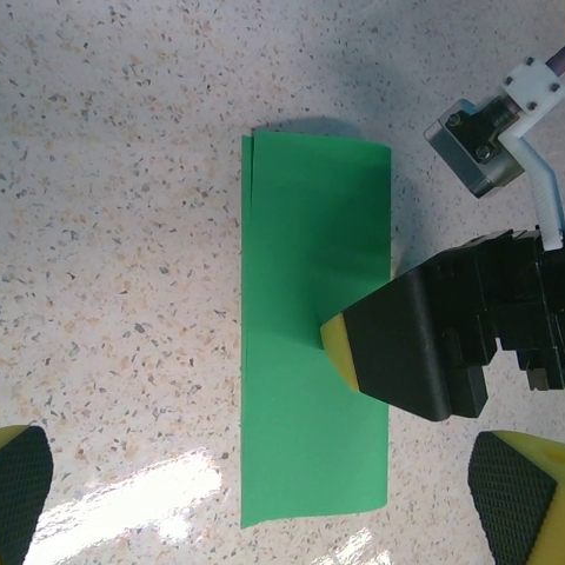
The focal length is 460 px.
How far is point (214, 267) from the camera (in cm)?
21.2
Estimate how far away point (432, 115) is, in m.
0.335
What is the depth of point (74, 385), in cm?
17.1
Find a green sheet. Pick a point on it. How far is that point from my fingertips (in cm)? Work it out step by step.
Where the fingertips would meet: at (259, 450), depth ≈ 9.3 cm
Green sheet: at (317, 232), depth ≈ 24.3 cm
Forward = object depth - fingertip depth = 24.3 - 9.3 = 15.0 cm
Right of the fingertips ≈ 3.3 cm
Down from the fingertips ≈ -6.0 cm
Total distance = sqrt(forward^2 + right^2 + down^2) = sqrt(15.0^2 + 3.3^2 + (-6.0)^2) = 16.5 cm
